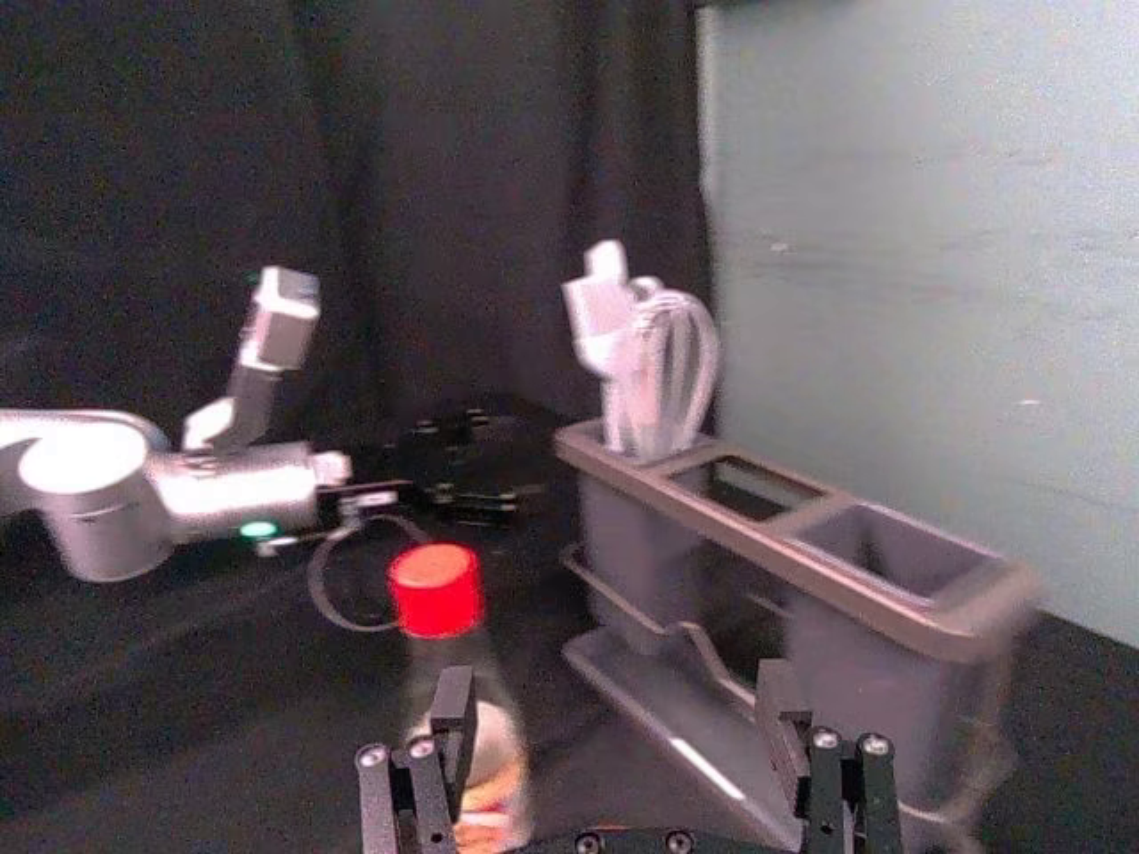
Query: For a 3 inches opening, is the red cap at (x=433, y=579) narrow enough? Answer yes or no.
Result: Yes.
